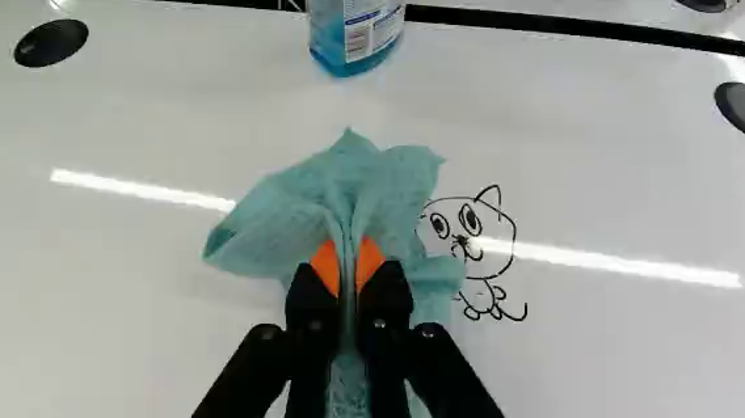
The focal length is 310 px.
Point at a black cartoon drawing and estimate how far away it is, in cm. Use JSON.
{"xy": [454, 223], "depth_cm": 27.0}
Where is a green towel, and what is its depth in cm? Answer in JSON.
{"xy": [354, 190], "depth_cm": 15.7}
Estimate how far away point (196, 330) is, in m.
0.231
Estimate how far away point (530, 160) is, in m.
0.300
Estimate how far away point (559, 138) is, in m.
0.312
